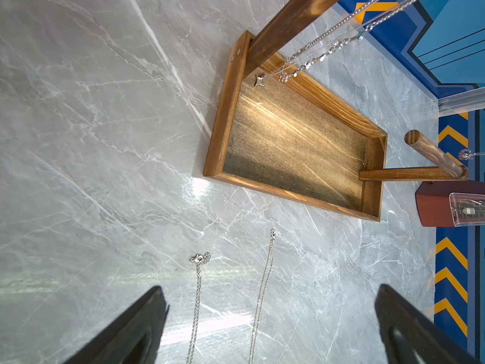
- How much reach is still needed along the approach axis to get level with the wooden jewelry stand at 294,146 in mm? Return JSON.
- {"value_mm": 228}
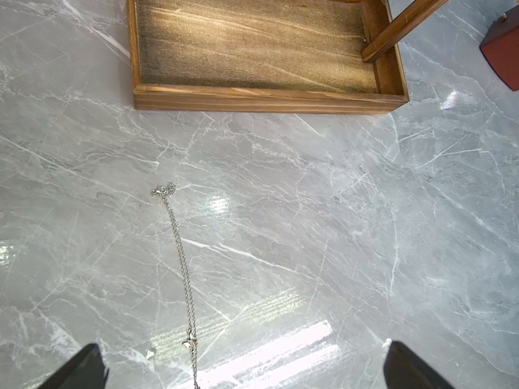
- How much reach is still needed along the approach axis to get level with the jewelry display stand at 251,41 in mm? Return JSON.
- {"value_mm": 294}
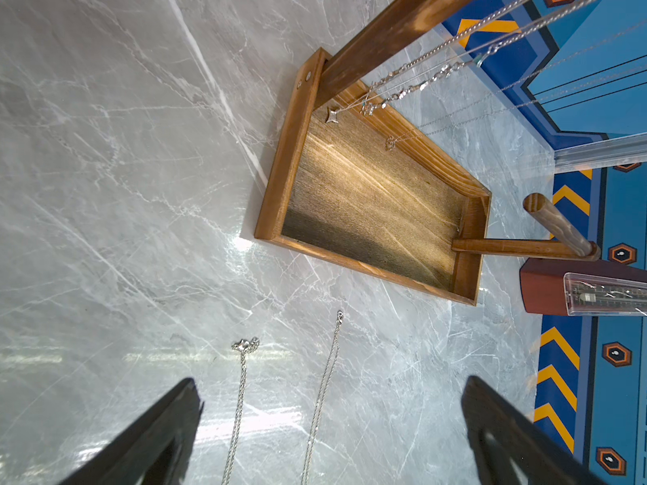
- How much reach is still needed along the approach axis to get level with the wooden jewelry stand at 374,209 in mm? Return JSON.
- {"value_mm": 215}
